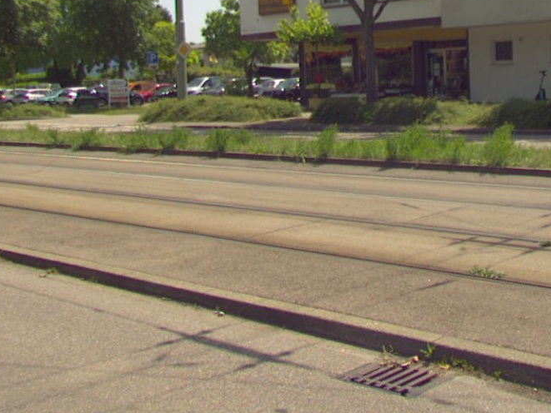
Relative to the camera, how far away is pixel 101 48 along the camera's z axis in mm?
47984

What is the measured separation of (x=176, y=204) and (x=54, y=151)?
10408 millimetres

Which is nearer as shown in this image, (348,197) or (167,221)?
(167,221)

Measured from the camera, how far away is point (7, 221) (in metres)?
10.2

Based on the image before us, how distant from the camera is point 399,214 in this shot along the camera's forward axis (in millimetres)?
9203

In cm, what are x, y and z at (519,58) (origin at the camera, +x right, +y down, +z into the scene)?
(977, -567, 3214)

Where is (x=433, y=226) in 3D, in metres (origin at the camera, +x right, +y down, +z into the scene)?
(1.59, 0.20, 8.31)

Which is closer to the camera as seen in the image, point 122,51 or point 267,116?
point 267,116

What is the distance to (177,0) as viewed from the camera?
33.5 meters

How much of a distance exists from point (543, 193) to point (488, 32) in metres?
24.3

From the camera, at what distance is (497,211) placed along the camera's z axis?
901cm

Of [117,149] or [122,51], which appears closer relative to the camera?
[117,149]

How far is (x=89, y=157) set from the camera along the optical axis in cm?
1861

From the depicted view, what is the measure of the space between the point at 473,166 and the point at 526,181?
1106mm

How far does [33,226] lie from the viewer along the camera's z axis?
31.7ft

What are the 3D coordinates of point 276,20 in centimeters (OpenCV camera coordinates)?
(5, -859, 3894)

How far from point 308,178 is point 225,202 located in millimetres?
2597

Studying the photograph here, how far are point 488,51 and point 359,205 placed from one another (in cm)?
2524

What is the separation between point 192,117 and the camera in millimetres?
32422

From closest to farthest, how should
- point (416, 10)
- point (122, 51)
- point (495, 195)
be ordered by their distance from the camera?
point (495, 195) → point (416, 10) → point (122, 51)

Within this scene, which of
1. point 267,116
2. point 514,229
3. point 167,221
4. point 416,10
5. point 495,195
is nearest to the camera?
point 514,229

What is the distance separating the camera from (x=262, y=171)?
1432 centimetres

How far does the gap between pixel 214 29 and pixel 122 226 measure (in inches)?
2312
